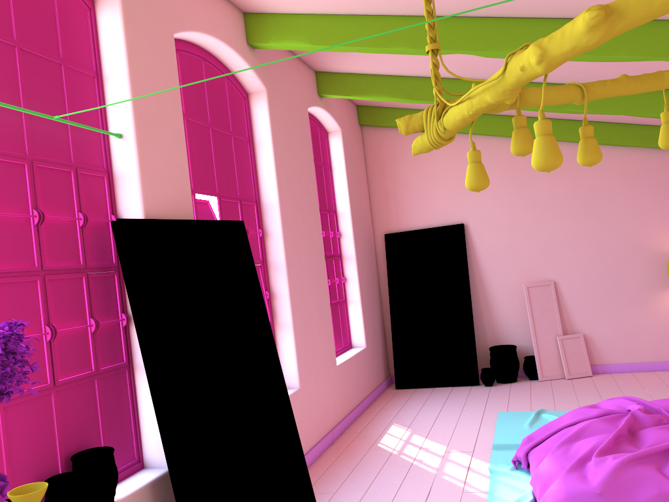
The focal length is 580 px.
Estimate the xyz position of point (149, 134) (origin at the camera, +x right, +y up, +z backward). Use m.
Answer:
(-1.15, 0.77, -3.62)

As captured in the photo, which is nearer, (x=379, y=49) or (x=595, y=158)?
(x=595, y=158)

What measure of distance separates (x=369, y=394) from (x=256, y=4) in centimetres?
481

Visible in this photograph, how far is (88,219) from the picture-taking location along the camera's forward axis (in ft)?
10.7

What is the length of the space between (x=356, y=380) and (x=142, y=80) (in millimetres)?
4528

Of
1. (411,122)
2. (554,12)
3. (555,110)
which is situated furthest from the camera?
(555,110)

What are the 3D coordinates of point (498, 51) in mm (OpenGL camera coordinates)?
(1266, 1590, -4465)

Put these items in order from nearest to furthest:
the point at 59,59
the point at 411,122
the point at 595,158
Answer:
the point at 595,158
the point at 411,122
the point at 59,59

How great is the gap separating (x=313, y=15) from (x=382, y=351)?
16.0 ft

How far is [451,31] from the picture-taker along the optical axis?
15.0ft

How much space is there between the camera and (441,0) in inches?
169

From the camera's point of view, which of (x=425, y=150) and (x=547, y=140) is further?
(x=425, y=150)

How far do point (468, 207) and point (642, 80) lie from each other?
5.68 m

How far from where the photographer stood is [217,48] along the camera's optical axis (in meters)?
4.83

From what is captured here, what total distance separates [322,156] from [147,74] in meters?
3.90

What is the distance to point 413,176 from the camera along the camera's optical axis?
8.41 meters

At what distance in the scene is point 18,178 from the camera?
2904 millimetres

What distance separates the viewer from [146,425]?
3506 mm

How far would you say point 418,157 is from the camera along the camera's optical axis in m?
8.38

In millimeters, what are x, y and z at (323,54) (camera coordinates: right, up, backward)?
(-114, 2145, -6122)

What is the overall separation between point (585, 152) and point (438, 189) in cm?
587

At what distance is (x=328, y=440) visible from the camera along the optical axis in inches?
230

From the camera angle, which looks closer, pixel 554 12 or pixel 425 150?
pixel 425 150
